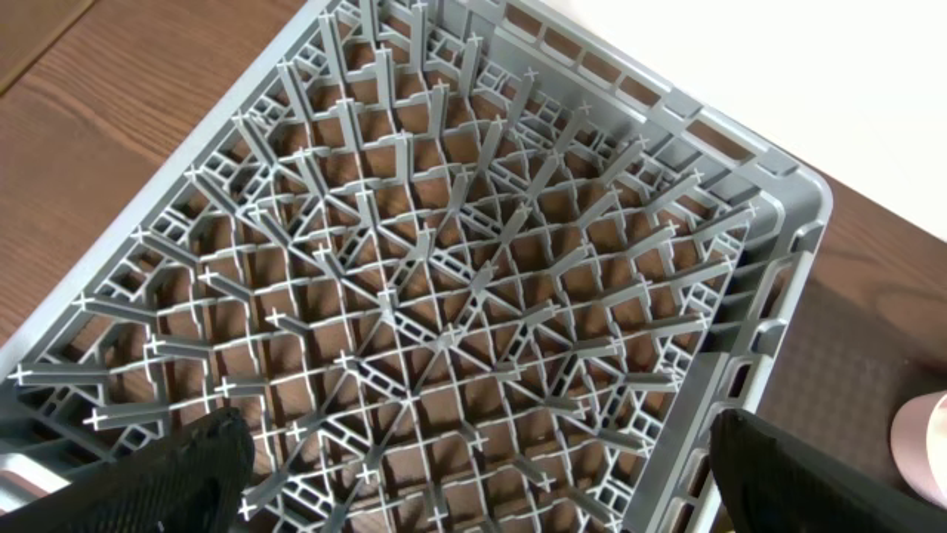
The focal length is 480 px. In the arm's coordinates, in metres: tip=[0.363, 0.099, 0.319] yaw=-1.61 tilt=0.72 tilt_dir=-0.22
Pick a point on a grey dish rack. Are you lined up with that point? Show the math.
Grey dish rack: at (455, 258)
Going straight down, the gripper lands at: (414, 402)
Gap right in the image ≈ 0.031 m
Gap up in the image ≈ 0.126 m
Image right, in the arm's axes = (cos(yaw), sin(yaw)) = (cos(-1.61), sin(-1.61)) = (-0.039, -0.999)
Image up, in the arm's axes = (-sin(yaw), cos(yaw)) = (0.999, -0.039)
Move = gap right × image right + gap up × image up = 0.031 × (-0.039, -0.999) + 0.126 × (0.999, -0.039) = (0.125, -0.036) m
Target = tip + move = (0.363, 0.099) + (0.125, -0.036) = (0.488, 0.063) m
Distance to move = √(0.125² + (-0.036)²) = 0.130 m
Lined up (within 0.02 m)? 0.130 ≥ 0.02, so no
